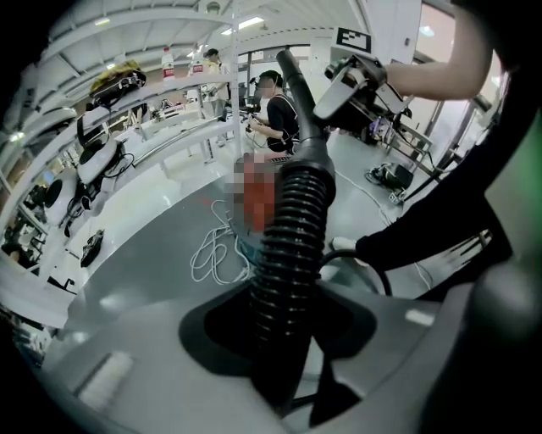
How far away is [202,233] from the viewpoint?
672 millimetres

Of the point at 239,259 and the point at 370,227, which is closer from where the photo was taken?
the point at 239,259

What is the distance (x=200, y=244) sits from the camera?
62.9 centimetres

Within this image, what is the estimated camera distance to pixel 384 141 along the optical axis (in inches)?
93.56

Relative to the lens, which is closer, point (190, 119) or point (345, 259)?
point (345, 259)

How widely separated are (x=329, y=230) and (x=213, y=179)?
1111 millimetres

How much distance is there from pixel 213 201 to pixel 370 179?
159.7 centimetres

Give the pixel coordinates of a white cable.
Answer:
[212,250]

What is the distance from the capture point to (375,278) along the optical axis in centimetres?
57.1

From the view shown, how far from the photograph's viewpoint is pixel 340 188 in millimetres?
1051

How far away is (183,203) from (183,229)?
0.229 meters

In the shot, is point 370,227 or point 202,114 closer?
point 370,227

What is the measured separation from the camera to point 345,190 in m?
1.043

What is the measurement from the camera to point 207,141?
125.0 centimetres

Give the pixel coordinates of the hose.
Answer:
[291, 229]

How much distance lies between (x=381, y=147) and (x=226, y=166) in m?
3.625

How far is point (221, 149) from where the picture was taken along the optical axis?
5.222 feet

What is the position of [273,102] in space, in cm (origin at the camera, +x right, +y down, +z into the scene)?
(-1.8, -92.7, 84.6)

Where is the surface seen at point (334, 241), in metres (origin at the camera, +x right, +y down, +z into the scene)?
(0.334, 0.144, 0.682)
